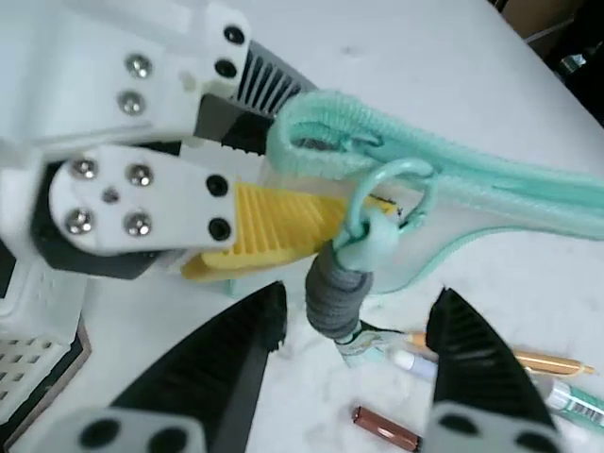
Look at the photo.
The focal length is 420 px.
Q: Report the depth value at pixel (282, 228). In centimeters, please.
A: 13.4 cm
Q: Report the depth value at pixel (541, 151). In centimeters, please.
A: 43.0 cm
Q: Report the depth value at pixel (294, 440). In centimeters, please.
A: 26.8 cm
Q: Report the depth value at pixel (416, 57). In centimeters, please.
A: 45.1 cm
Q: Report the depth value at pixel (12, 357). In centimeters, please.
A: 22.6 cm
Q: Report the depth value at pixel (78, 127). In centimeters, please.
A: 9.0 cm
